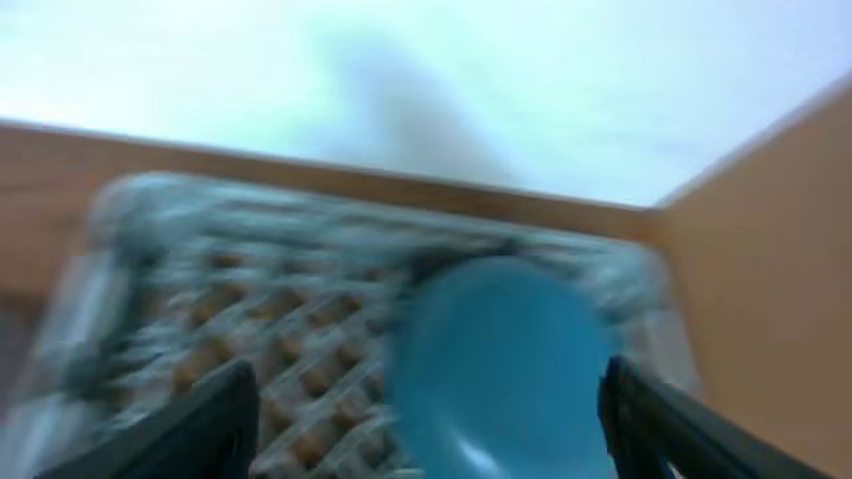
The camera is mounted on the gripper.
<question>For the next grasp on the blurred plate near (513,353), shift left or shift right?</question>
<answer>Hmm, right.</answer>
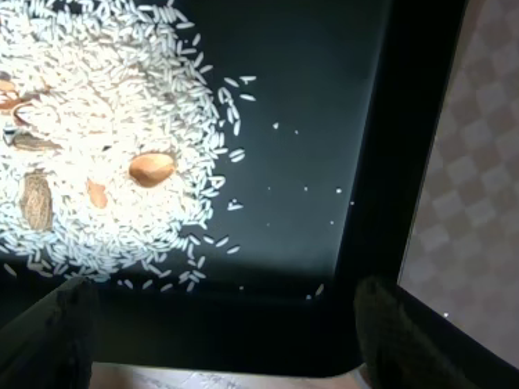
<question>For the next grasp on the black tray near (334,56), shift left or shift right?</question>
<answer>Hmm, right.</answer>
